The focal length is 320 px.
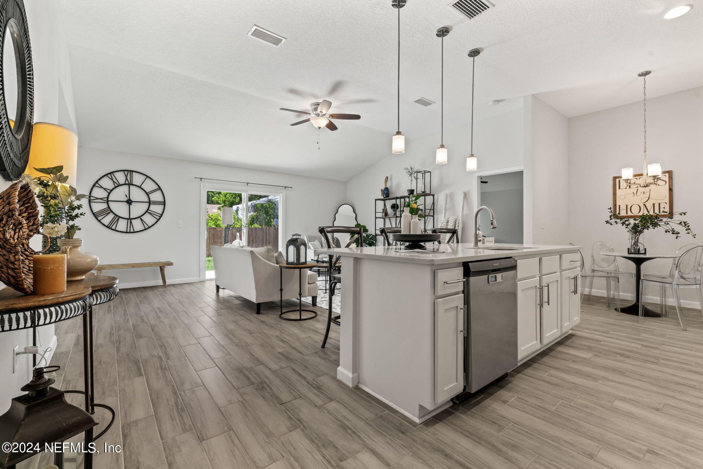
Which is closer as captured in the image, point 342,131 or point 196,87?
point 196,87

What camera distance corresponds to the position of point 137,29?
3.21 metres

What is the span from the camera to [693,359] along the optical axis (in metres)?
2.56

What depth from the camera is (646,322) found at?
3.62 m

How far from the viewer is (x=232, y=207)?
713 cm

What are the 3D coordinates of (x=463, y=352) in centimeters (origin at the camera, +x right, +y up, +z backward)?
(66, -69, -185)

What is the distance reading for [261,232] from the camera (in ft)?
24.6

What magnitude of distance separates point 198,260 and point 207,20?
4.73 metres

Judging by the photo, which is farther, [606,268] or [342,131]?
[342,131]

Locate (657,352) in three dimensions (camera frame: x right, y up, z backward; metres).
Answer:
(2.62, -1.01, -2.71)

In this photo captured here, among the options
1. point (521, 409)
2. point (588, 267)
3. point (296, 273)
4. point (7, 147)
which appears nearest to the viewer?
point (7, 147)

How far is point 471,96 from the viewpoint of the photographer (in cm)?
466

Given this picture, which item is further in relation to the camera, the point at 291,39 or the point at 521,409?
the point at 291,39

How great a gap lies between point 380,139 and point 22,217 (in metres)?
6.60

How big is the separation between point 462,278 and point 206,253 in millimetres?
6128

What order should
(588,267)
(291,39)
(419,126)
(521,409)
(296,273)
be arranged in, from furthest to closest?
(419,126) → (588,267) → (296,273) → (291,39) → (521,409)

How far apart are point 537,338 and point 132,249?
6448mm

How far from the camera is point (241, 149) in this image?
6.36 m

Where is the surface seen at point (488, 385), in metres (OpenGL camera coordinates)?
(0.92, -1.02, -2.13)

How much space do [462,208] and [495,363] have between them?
173 inches

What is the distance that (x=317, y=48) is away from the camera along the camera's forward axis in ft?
11.3

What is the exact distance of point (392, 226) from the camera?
24.2 ft

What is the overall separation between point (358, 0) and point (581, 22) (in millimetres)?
2100
